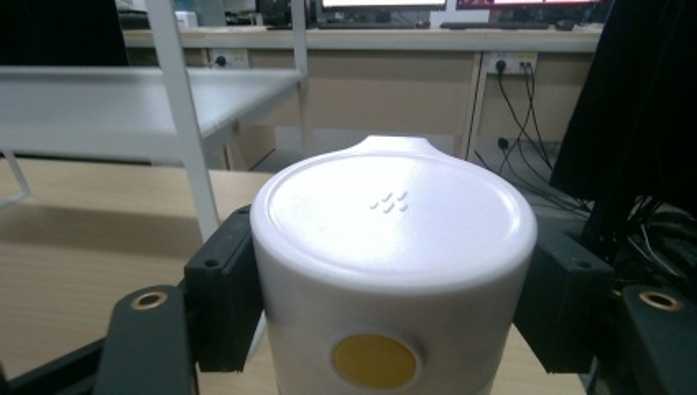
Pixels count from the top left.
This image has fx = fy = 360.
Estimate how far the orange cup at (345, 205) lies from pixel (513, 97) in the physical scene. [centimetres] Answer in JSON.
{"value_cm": null}
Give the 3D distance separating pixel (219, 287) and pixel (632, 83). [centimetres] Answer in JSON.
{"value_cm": 130.4}
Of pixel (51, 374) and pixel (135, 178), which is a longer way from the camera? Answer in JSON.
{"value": "pixel (135, 178)"}
